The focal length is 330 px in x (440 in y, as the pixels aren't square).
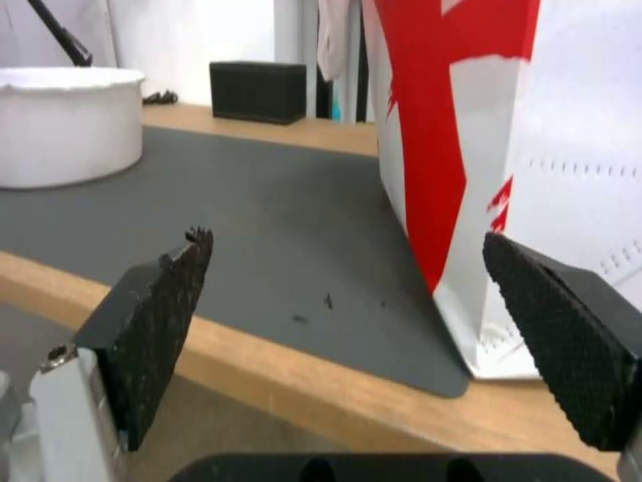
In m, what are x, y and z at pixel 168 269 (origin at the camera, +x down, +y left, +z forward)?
(0.006, 0.046, 0.097)

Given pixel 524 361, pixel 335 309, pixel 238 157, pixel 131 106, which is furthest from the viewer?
pixel 238 157

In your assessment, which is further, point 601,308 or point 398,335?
point 398,335

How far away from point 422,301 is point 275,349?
0.122 metres

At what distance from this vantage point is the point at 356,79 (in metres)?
1.384

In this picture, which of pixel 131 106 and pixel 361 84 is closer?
pixel 131 106

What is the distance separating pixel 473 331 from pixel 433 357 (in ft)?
0.113

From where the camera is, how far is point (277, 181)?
46.8 centimetres

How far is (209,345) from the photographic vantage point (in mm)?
223

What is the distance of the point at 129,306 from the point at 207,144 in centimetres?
57.2

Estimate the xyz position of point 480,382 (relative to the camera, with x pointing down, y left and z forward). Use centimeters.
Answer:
(6.7, -10.1, 20.3)

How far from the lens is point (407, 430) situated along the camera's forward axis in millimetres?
181

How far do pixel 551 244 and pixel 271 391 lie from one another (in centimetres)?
17.4

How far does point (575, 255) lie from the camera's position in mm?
172

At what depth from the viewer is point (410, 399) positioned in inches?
7.64

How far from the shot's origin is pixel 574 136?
0.157 meters

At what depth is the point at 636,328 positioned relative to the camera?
0.238 ft

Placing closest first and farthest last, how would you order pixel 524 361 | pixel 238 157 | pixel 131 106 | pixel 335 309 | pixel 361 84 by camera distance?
pixel 524 361 < pixel 335 309 < pixel 131 106 < pixel 238 157 < pixel 361 84

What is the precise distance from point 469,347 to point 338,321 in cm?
9.2

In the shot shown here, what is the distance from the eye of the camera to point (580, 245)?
0.559 ft

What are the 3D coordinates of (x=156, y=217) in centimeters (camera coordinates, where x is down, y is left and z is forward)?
(-2.1, 19.3, 37.3)

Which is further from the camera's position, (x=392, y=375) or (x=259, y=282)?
(x=259, y=282)
